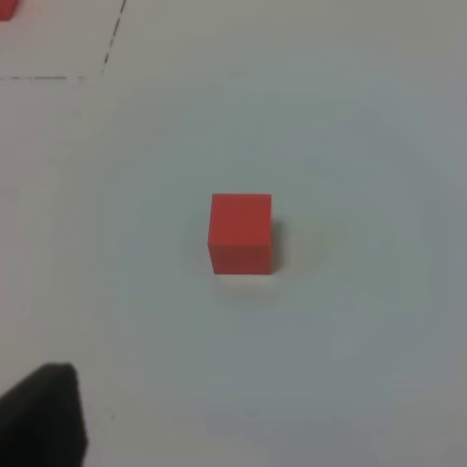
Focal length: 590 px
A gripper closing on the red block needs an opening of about 0.037 metres.
